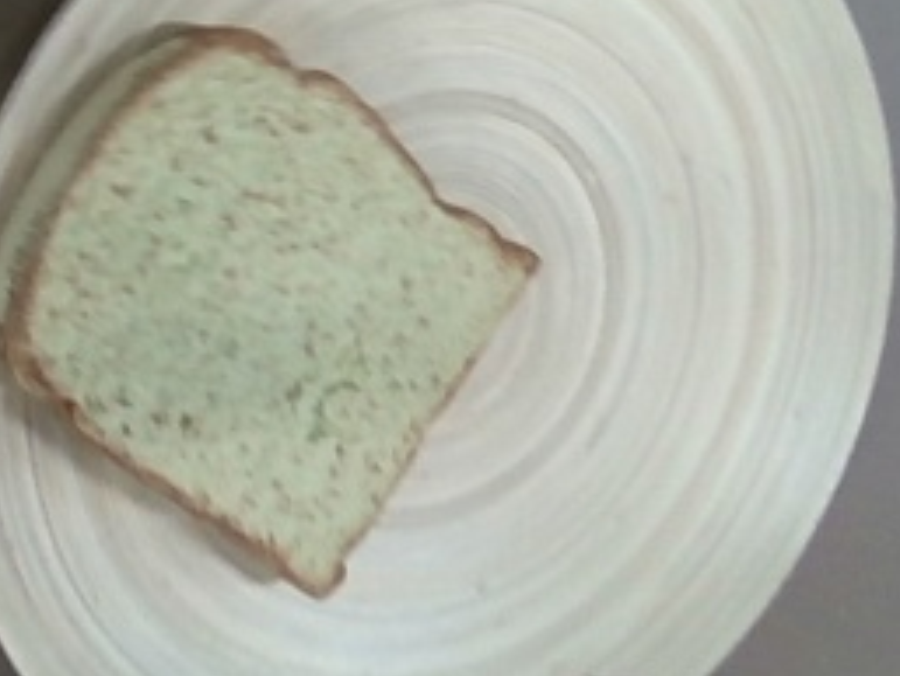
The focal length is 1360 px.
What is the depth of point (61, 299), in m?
0.31
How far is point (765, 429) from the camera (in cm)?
45.2
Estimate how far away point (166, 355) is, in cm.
33.6
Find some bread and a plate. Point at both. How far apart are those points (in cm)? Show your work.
Bread: at (243, 288), depth ≈ 34.6 cm
Plate: at (607, 43), depth ≈ 40.3 cm
Gap in the image plane ≈ 12.8 cm
Depth gap = 40.3 - 34.6 = 5.7 cm
Straight-line distance = √(gap in the image plane² + depth gap²) = √(12.8² + 5.7²) = 14.0 cm
